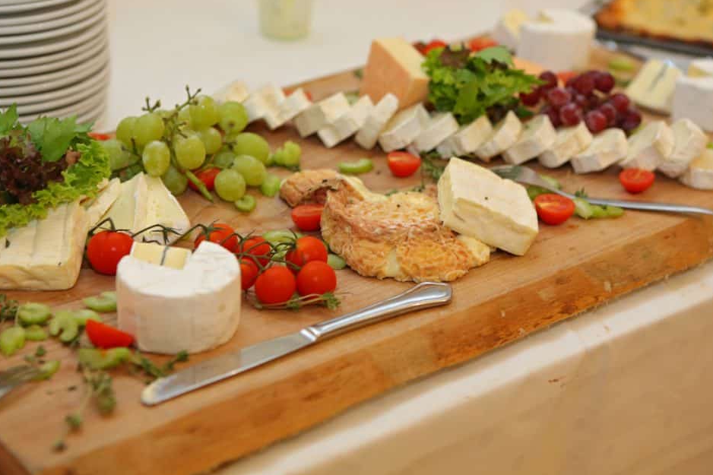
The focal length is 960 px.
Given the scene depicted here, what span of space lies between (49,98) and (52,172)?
1.63ft

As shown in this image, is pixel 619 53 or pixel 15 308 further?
pixel 619 53

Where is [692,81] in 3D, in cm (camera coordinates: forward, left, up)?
(277, -97, 45)

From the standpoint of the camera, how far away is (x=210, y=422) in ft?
4.93

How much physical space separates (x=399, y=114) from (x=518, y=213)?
26.9 inches

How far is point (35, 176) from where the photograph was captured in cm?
181

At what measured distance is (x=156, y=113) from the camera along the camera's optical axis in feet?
7.17

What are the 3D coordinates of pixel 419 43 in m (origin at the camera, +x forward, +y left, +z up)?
(2.86, -0.19, 0.58)

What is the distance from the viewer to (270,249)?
1931 mm

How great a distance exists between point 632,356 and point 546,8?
89.3 inches

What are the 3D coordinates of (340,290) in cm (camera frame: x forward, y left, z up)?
(189, 3, -11)

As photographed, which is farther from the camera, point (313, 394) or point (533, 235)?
point (533, 235)

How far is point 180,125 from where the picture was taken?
2.19m

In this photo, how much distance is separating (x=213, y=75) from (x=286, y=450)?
5.86 ft

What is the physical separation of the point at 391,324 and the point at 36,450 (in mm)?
674

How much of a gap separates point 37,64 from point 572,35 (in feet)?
5.60

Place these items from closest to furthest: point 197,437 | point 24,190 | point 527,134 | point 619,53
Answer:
point 197,437, point 24,190, point 527,134, point 619,53

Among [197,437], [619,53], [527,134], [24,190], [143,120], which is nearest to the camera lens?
[197,437]

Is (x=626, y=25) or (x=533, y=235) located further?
(x=626, y=25)

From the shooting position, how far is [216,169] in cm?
227

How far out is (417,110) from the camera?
2.53m

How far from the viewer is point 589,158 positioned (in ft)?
8.06

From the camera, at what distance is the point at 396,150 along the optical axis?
8.30 feet
